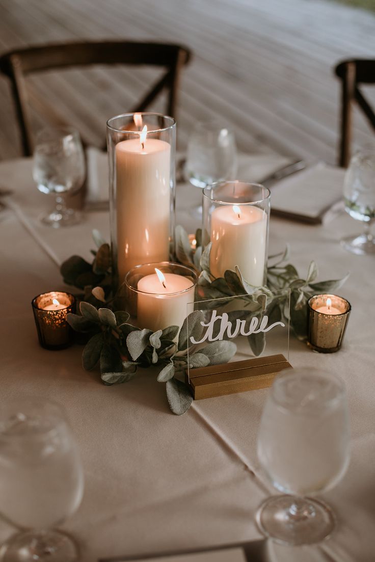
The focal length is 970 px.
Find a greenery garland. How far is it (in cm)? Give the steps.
Location: (173, 340)
Edges: (74, 329), (342, 284)
Size in the image = sqrt((342 - 74)^2 + (329 - 284)^2) = 272 px
Physical size ≈ 31.4 cm
Depth = focal length * physical size / size in the image = 970 * 31.4 / 272 = 112.0 cm
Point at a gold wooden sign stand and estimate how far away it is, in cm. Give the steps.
Location: (235, 376)
Edges: (190, 386), (290, 365)
Size in the image = sqrt((290 - 190)^2 + (386 - 365)^2) = 102 px
Physical size ≈ 11.6 cm
Depth = focal length * physical size / size in the image = 970 * 11.6 / 102 = 110.3 cm
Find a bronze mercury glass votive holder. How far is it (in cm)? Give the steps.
Location: (326, 322)
Edges: (322, 352), (330, 294)
Size in the image = sqrt((330 - 322)^2 + (352 - 294)^2) = 59 px
Physical size ≈ 7.0 cm
Depth = focal length * physical size / size in the image = 970 * 7.0 / 59 = 115.1 cm
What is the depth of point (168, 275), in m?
1.150
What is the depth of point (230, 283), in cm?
113.8
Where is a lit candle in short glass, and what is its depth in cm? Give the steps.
Location: (160, 294)
Edges: (129, 313), (195, 273)
Size in the image = sqrt((195 - 129)^2 + (313 - 273)^2) = 77 px
Physical size ≈ 8.9 cm
Depth = focal length * physical size / size in the image = 970 * 8.9 / 77 = 112.1 cm
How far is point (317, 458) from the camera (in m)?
0.861
